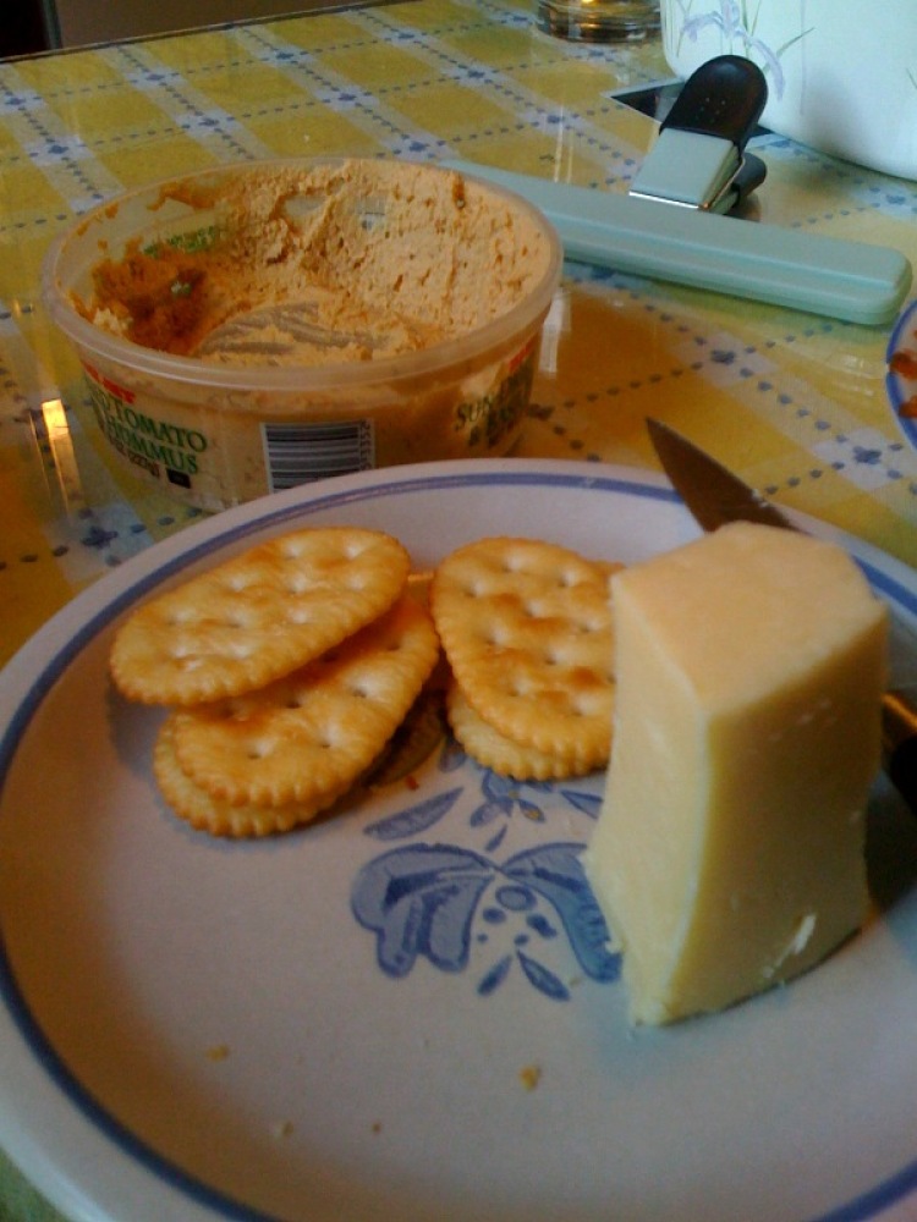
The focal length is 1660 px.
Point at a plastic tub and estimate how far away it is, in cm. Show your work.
Pixel: (292, 403)
Endpoints: (76, 348), (534, 367)
Size in pixels = √((534 - 76)² + (367 - 348)²) = 458 px
Actual size ≈ 9.3 cm
Depth = focal length × actual size / size in pixels = 1660 × 9.3 / 458 = 33.7 cm
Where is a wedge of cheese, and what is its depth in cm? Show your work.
Pixel: (737, 765)
Endpoints: (701, 1011), (770, 527)
Size in pixels = √((770 - 701)² + (1011 - 527)²) = 489 px
Actual size ≈ 7.3 cm
Depth = focal length × actual size / size in pixels = 1660 × 7.3 / 489 = 24.8 cm
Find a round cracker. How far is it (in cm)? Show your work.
Pixel: (257, 615)
Endpoints: (115, 678), (404, 551)
Size in pixels = √((404 - 115)² + (678 - 551)²) = 316 px
Actual size ≈ 5.6 cm
Depth = focal length × actual size / size in pixels = 1660 × 5.6 / 316 = 29.4 cm
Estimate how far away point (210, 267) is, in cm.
40.8
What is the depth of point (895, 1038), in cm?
25.2
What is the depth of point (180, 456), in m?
0.339
